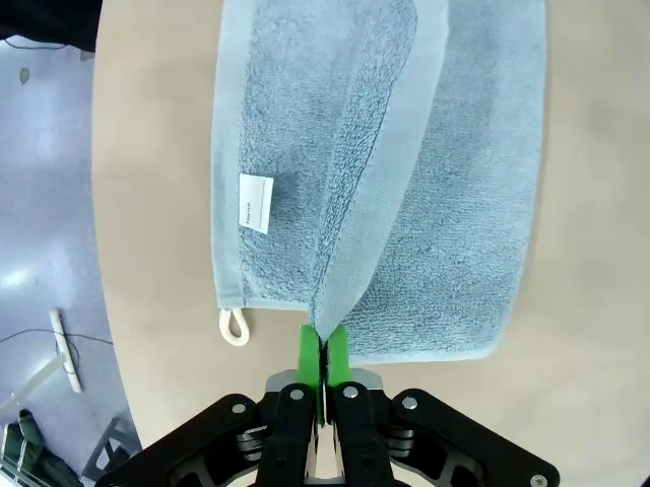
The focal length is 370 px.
Prompt: Is it the case that the spot at (491, 316) lies farther from the camera than the spot at (175, 409)? Yes or no?
Response: No

Prompt: Is it the case that the spot at (104, 39) lies farther from the camera than the spot at (585, 32)? Yes or no?
Response: Yes

Prompt: Is it the case that the spot at (74, 461) lies farther from the camera than the spot at (509, 153)? Yes or no?
Response: Yes

Prompt: Could you check if the spot at (331, 292) is closer to the camera than 9.7 centimetres? Yes or no?
Response: No

Prompt: Could you work out the distance between the spot at (585, 32) and the spot at (509, 153)? A rough figure will do.
Response: Estimated: 10 centimetres.

